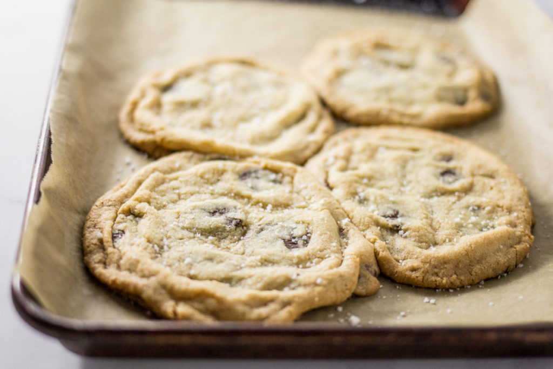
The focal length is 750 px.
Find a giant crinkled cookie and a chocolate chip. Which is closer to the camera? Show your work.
Giant crinkled cookie: at (227, 240), depth ~ 28.5 cm
Chocolate chip: at (259, 175), depth ~ 31.6 cm
Compare the depths: 28.5 < 31.6
Closer to the camera: giant crinkled cookie
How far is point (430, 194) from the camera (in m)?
0.32
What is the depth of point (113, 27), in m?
0.41
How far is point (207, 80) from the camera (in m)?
0.37
